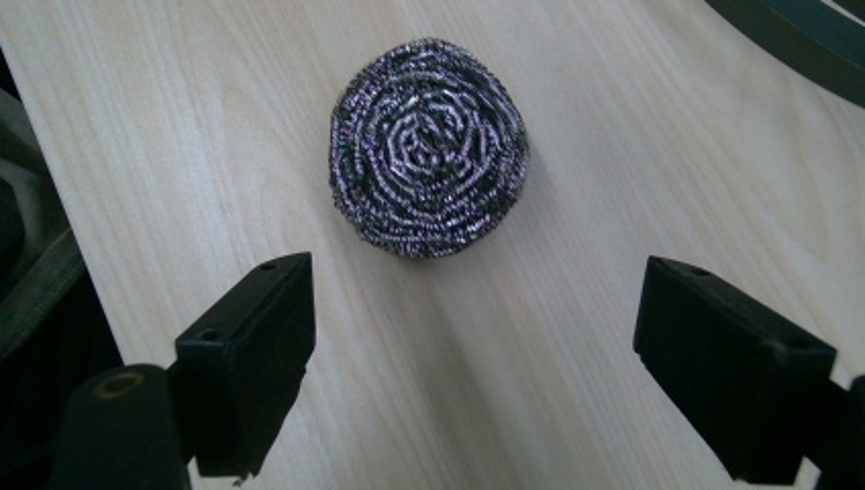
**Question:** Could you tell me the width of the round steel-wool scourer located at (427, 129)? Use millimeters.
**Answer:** 56

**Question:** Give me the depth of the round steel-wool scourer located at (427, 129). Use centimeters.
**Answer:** 12.0

